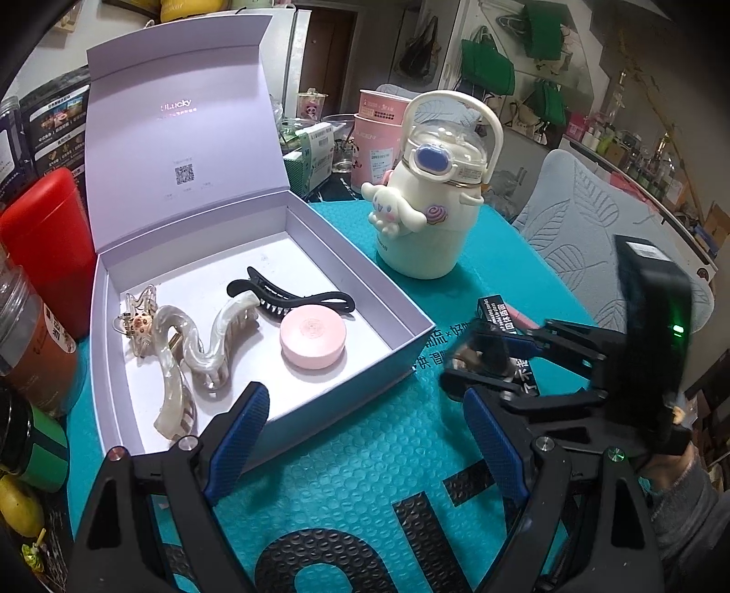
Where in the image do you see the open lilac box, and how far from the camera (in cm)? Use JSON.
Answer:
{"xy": [402, 351], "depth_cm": 16.9}

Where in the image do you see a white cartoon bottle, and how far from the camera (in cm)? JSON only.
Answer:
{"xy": [424, 205], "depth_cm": 22.5}

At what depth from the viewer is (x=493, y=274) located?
33.5 cm

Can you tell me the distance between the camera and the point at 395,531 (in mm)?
135

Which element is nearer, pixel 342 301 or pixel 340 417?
pixel 340 417

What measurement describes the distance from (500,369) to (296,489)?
6.01 inches

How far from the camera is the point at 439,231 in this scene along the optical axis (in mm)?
242

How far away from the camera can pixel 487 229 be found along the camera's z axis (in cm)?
41.0

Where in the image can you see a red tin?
[50,246]

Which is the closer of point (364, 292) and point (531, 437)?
point (531, 437)

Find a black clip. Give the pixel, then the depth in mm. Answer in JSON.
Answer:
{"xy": [292, 296], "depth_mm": 227}

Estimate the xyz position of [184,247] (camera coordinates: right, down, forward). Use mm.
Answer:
(-184, -63, 240)

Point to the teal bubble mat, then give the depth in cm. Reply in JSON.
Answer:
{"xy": [365, 479], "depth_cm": 15.7}

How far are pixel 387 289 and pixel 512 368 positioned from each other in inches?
4.25

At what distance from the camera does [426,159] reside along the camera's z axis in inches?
7.88

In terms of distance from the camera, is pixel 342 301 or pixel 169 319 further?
pixel 342 301

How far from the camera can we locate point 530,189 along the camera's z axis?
173.0 centimetres

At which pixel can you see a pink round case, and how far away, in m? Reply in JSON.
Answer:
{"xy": [313, 337], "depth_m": 0.198}

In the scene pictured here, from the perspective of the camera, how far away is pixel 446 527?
5.44 inches

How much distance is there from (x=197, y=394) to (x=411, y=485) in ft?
0.535

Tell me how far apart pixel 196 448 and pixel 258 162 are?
11.00 inches

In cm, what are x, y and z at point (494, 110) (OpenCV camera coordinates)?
(98.2, -148.6, 153.2)

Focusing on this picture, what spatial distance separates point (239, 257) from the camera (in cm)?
27.5
